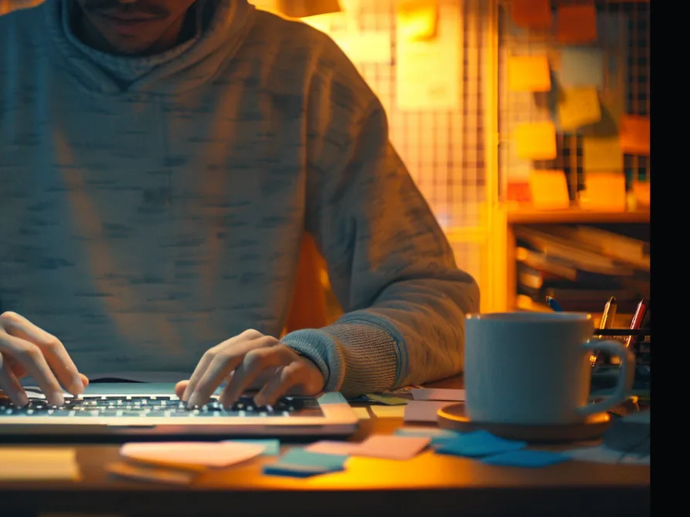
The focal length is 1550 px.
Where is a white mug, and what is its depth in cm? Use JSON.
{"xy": [535, 368], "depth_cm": 103.0}
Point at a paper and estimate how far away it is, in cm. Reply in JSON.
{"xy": [192, 452], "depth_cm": 97.6}
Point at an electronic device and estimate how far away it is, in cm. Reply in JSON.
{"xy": [122, 417], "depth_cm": 104.9}
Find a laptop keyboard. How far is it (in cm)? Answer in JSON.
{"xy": [125, 407], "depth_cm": 109.5}
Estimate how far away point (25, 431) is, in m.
1.026
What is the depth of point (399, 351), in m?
1.255
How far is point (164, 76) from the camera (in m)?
1.631
